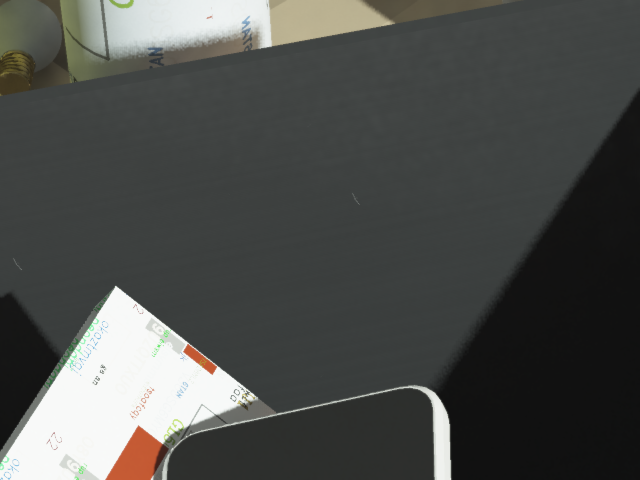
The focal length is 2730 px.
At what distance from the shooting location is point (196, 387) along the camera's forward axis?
27.83 inches

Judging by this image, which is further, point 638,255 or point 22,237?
point 638,255

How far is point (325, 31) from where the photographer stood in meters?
1.095

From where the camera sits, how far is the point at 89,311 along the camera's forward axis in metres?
0.771

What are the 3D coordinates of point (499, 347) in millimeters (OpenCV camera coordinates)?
(54, 32, 822)

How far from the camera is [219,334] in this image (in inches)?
31.07

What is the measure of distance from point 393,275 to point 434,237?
17mm

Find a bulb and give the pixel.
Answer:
(26, 43)

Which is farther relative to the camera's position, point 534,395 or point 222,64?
point 534,395

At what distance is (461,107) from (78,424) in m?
0.150

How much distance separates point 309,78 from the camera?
735 mm

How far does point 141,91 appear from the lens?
2.376ft

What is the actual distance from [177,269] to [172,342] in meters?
0.062

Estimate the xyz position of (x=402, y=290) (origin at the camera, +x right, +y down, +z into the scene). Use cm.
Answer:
(2.4, 1.5, 79.6)

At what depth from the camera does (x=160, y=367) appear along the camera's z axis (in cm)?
70.4

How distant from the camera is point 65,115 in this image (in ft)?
2.372

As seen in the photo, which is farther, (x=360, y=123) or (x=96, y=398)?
(x=360, y=123)

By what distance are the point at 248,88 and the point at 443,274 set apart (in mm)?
98
